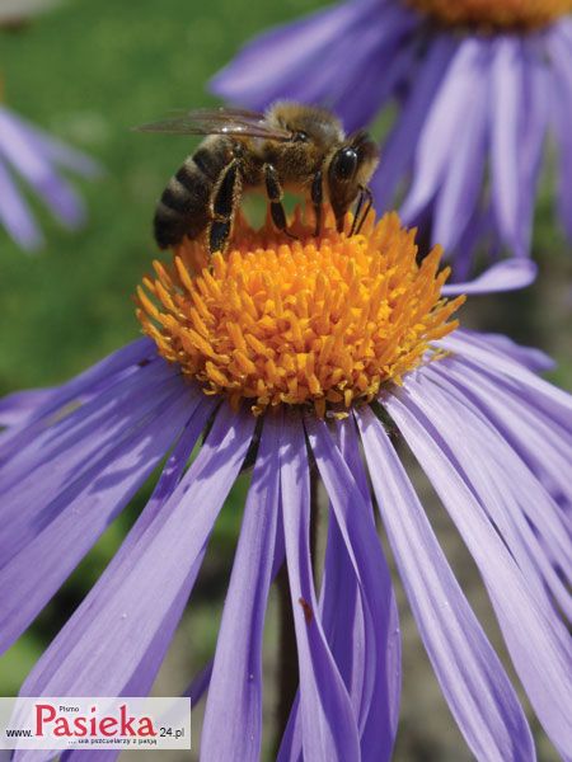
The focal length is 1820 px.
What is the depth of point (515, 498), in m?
0.09
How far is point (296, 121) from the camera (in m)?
0.11
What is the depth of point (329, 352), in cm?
9.5
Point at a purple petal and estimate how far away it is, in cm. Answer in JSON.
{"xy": [145, 582], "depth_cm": 9.0}
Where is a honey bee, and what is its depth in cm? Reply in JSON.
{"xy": [262, 167], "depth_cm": 10.7}
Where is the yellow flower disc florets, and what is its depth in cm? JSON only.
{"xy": [300, 315], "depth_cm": 9.6}
